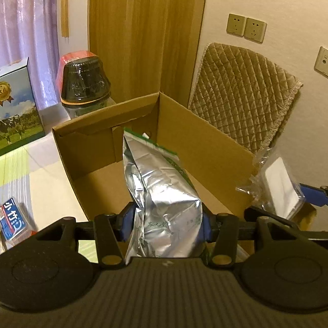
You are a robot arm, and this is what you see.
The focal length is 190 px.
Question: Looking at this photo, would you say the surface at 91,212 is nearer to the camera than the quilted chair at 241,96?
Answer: Yes.

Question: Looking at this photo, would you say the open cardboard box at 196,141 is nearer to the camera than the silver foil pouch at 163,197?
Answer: No.

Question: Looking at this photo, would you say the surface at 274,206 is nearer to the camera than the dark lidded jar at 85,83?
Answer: Yes.

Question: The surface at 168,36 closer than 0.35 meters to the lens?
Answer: No.

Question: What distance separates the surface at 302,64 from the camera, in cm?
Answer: 42 centimeters.

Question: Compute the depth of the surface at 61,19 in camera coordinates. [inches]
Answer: 24 inches.

